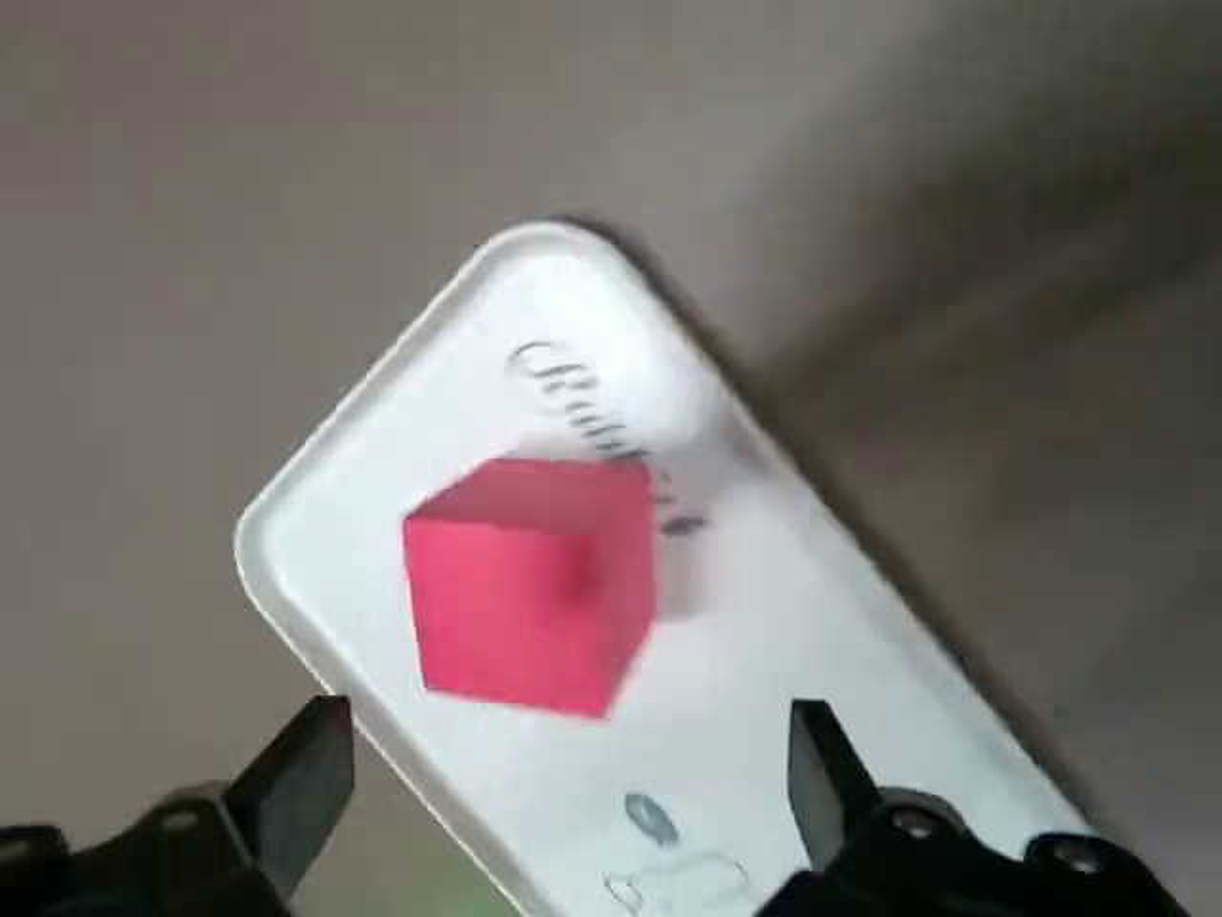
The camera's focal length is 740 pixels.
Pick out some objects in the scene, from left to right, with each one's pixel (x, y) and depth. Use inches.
pink cube: [531, 581], 8.1 in
white tray: [547, 341], 9.6 in

